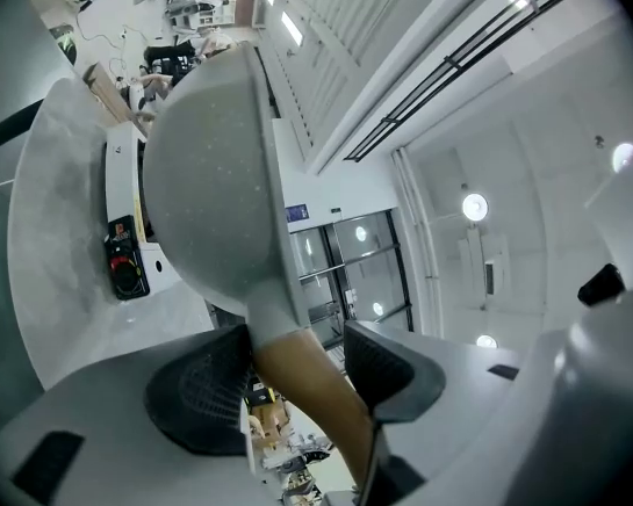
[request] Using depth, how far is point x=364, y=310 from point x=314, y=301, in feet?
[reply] Straight line: 4.0 feet.
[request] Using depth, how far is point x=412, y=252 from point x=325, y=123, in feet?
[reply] Straight line: 10.4 feet.
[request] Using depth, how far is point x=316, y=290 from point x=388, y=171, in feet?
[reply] Straight line: 10.3 feet.
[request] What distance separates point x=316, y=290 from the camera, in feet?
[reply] Looks like 11.1 feet.
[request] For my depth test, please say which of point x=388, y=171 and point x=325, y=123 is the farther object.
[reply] Point x=388, y=171 is further away.
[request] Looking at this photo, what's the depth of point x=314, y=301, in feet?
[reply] Roughly 11.1 feet from the viewpoint.
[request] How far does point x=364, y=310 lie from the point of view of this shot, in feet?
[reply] About 12.4 feet from the camera.
